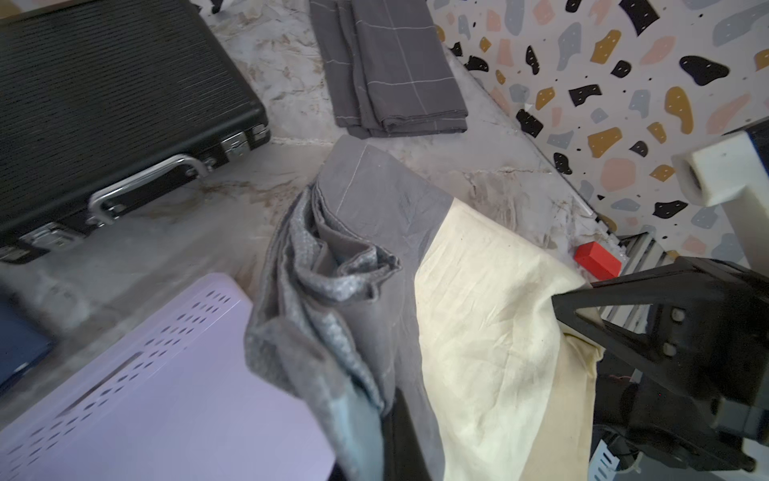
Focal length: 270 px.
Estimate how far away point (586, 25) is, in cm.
39.4
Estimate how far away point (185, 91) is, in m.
0.297
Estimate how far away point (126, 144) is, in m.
0.270
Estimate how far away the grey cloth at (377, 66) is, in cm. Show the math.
Physical size ≈ 20.9 cm
Opposite edges: (325, 70), (446, 61)
Size in the image = sqrt((446 - 325)^2 + (70 - 61)^2) = 121 px
Depth = focal length * physical size / size in the image = 270 * 20.9 / 121 = 46.6 cm
